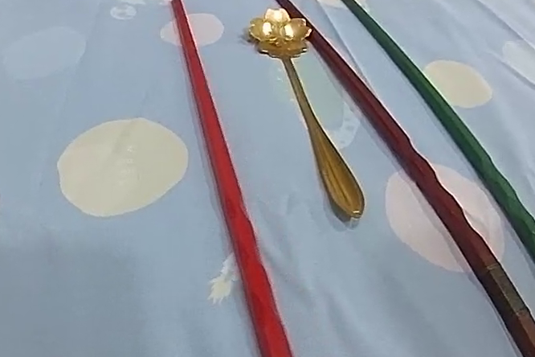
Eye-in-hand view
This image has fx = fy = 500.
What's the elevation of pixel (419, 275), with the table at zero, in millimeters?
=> Approximately 0 mm.
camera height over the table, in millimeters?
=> Approximately 126 mm.
